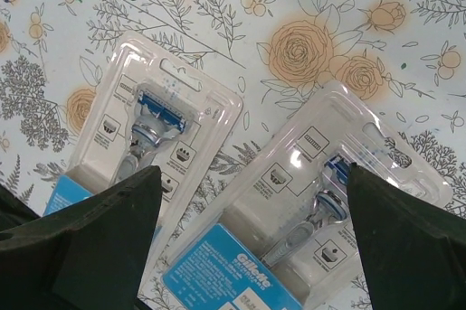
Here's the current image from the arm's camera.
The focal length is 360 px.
(1) What's the fingertip-to-target distance if the target is the gillette blister pack @ <270, 250>? Roughly is fine.
Solution: 10 cm.
